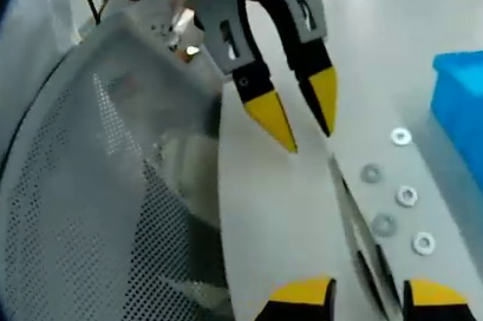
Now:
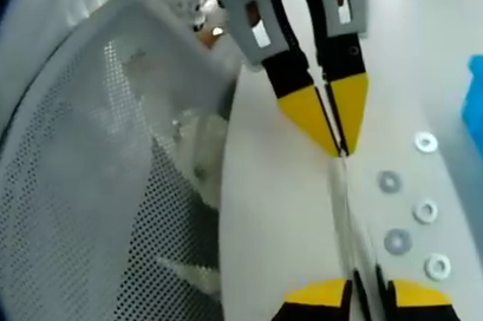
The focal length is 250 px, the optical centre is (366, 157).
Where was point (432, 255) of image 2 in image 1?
[417, 233]
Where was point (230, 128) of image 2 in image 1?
[221, 138]
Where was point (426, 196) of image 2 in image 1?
[406, 183]
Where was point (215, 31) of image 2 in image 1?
[189, 50]
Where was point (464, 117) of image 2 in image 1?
[433, 111]
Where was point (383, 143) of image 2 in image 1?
[362, 140]
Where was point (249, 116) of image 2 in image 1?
[236, 127]
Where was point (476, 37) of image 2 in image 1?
[441, 35]
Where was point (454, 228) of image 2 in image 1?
[433, 209]
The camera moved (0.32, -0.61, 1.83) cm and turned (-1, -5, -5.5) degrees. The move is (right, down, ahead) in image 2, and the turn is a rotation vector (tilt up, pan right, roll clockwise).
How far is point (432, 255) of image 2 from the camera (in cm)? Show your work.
In image 1: (417, 233)
Lens distortion: too large to triangulate
Depth by eye ~ 13.7 cm
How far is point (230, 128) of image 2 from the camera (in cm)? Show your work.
In image 1: (221, 138)
Lens distortion: too large to triangulate
Depth by eye ~ 18.9 cm
